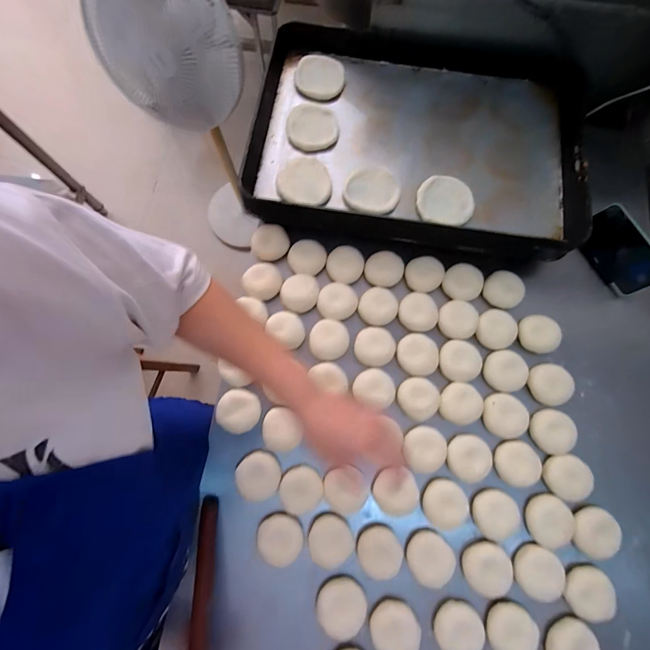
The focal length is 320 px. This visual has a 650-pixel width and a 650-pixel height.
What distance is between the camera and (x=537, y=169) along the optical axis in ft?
1.984

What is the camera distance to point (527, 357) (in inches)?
22.74

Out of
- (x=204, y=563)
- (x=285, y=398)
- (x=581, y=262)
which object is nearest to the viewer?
(x=285, y=398)

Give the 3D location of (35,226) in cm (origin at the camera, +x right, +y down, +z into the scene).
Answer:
(-17.6, -6.0, 19.4)

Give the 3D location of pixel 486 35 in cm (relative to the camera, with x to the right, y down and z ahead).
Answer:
(31.2, -55.8, 61.7)

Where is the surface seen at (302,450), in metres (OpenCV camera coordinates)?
(-0.036, 0.206, 0.525)

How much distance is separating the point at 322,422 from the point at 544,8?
2.651ft

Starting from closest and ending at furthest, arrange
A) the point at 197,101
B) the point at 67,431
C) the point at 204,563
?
the point at 67,431, the point at 204,563, the point at 197,101

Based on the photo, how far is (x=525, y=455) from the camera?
0.512m

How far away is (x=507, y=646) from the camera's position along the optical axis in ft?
1.470

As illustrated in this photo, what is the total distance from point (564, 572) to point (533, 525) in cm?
7.4

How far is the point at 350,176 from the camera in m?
0.585

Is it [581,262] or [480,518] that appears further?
[581,262]

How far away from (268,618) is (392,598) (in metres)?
0.197

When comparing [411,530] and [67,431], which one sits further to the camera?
[411,530]

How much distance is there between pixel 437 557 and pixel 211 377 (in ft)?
4.012

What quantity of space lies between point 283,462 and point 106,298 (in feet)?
1.286

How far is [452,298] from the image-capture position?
1.935 feet

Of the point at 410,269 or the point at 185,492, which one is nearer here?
the point at 185,492

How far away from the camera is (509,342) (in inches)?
22.24

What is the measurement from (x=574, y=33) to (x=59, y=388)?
946mm

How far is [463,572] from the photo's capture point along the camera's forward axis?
0.487m

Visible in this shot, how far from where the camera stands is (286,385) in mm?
382
